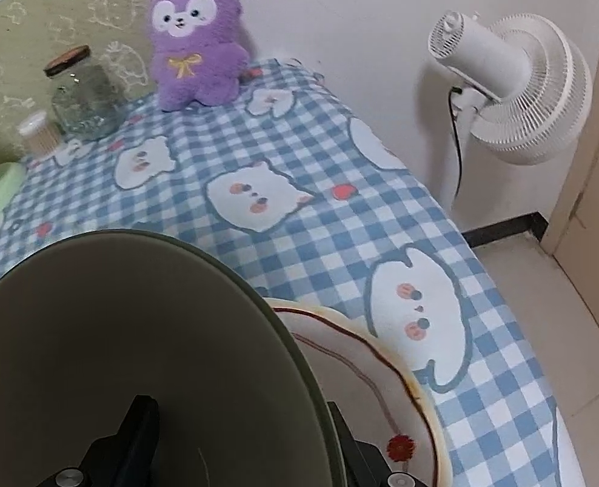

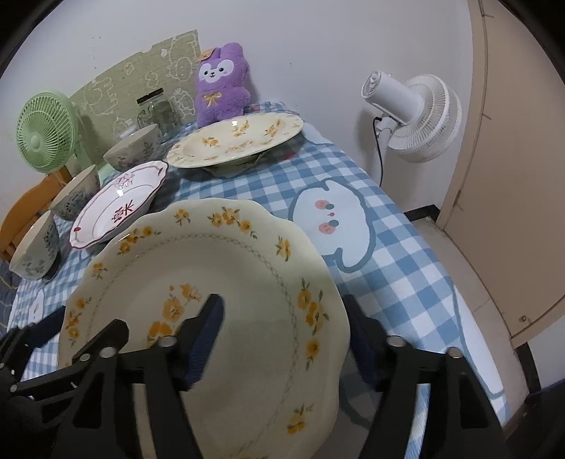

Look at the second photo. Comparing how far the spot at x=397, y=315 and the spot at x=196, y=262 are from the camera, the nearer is the spot at x=397, y=315.
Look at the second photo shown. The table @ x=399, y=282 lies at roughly 133 mm from the camera.
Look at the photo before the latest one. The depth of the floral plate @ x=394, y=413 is 148 mm.
